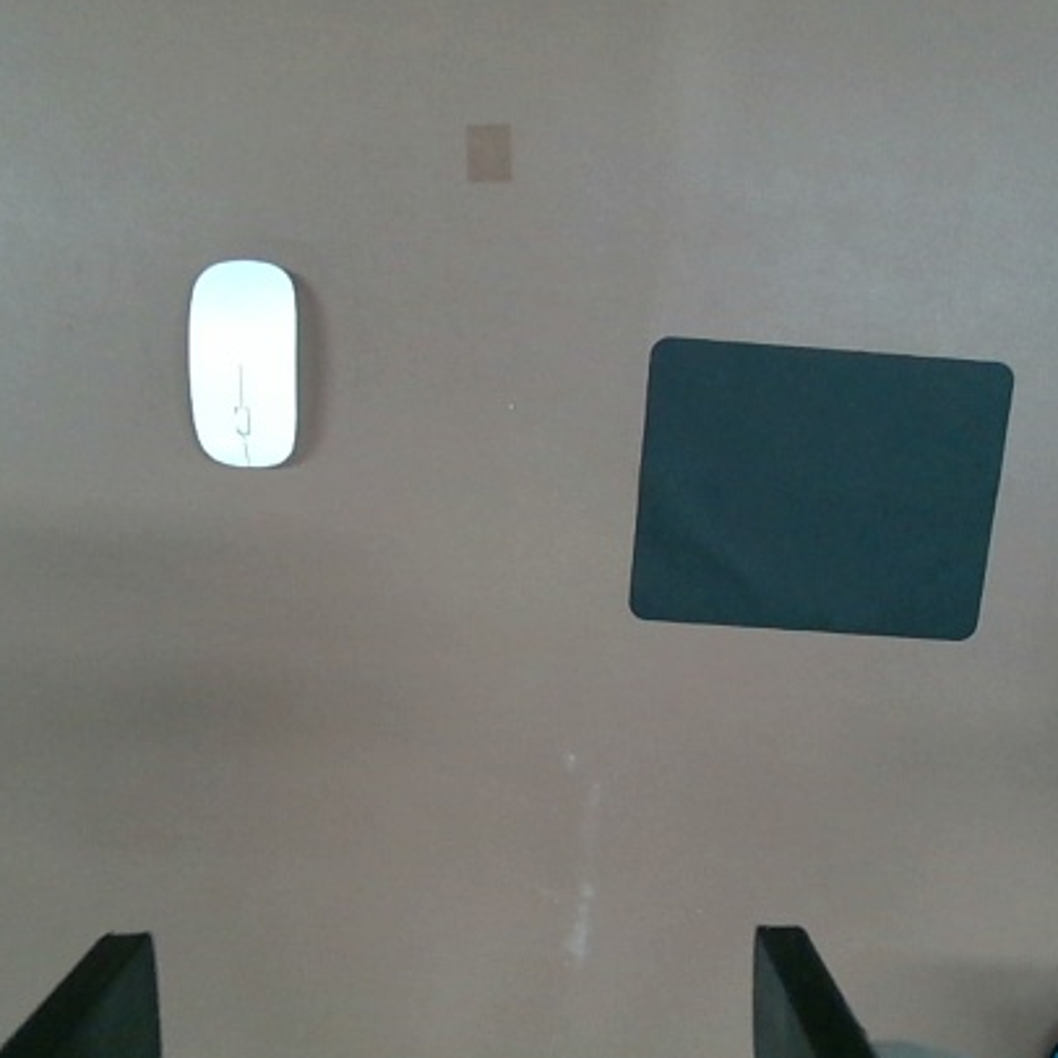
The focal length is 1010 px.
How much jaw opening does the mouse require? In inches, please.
~2.4 inches
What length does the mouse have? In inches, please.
~4.4 inches
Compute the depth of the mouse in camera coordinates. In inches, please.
~21.8 inches
